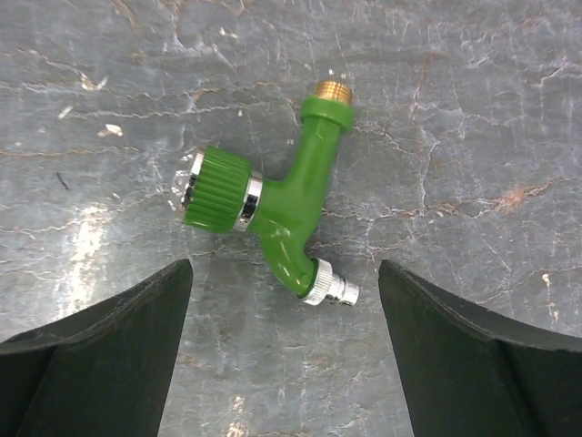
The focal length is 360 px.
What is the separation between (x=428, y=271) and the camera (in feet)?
0.68

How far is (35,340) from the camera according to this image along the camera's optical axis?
0.07 m

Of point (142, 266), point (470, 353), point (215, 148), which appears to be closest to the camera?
point (470, 353)

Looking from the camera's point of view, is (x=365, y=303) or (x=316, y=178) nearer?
(x=316, y=178)

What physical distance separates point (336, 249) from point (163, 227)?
9.3 centimetres

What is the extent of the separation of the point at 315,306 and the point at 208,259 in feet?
0.21

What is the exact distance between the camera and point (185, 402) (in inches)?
7.25

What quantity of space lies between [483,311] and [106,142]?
17.4cm

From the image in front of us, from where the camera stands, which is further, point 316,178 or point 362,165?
point 362,165

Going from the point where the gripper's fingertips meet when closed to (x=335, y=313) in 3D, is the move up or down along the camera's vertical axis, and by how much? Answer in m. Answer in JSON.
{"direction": "down", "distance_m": 0.032}

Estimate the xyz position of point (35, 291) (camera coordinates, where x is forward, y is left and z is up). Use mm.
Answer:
(170, 122, -35)

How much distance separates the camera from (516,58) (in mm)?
215

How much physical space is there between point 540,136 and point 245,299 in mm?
206

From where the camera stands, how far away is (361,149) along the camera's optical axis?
0.20m

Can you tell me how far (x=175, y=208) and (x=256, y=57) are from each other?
0.09 meters

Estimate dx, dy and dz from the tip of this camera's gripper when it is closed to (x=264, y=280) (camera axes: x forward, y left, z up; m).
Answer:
(0.041, 0.012, -0.012)

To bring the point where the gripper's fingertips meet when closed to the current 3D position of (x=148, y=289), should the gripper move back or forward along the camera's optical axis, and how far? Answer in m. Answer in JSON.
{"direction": "back", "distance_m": 0.040}

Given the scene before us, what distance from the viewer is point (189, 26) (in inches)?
7.08

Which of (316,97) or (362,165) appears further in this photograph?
(362,165)

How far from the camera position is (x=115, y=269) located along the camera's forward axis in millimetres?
176

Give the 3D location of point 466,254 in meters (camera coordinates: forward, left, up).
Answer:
(0.212, -0.107, -0.021)

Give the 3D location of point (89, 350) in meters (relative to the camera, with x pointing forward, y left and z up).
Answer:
(0.074, 0.042, -0.028)

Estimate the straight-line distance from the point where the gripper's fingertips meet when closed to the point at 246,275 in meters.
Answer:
0.04

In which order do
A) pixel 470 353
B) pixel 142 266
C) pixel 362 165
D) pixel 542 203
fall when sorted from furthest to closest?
pixel 542 203, pixel 362 165, pixel 142 266, pixel 470 353

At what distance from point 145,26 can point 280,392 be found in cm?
20.3

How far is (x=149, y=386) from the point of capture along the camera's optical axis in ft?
0.35

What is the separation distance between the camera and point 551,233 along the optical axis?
0.22 meters
